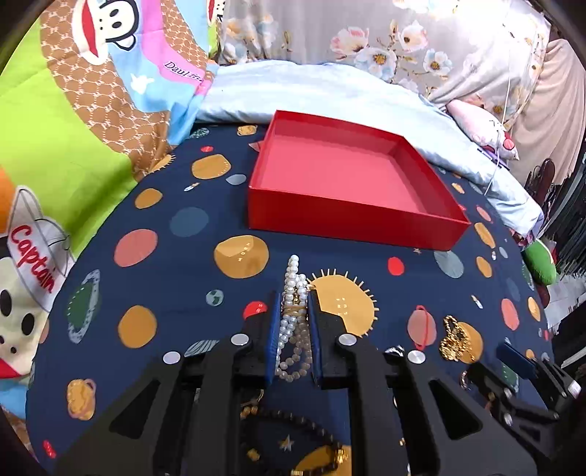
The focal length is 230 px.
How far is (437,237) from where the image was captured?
0.701 ft

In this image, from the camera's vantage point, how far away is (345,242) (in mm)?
220

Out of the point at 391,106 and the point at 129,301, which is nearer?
the point at 129,301

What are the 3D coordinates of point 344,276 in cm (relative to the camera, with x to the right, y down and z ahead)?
(4.5, 3.5, 19.3)

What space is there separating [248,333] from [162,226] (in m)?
0.175

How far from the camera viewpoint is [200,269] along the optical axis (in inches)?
6.96

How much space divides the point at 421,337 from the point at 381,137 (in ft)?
1.117

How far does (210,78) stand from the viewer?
466 millimetres

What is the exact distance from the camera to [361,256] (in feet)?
0.694

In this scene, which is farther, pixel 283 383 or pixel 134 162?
pixel 134 162

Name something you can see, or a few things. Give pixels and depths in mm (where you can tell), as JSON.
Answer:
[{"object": "red box", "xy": [352, 223], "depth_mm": 204}, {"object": "cartoon monkey blanket", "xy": [65, 121]}, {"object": "dark blue sheet", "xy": [175, 264], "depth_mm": 176}, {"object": "white pearl necklace", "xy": [293, 293]}]

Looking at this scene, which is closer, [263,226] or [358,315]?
[358,315]

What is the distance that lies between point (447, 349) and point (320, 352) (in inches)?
6.54

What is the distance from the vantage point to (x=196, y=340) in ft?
0.451

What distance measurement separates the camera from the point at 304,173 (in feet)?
0.964

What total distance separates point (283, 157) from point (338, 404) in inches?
12.03

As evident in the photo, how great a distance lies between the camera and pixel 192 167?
279 millimetres

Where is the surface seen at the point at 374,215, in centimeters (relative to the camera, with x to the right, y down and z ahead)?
(7.3, -2.0, 19.3)
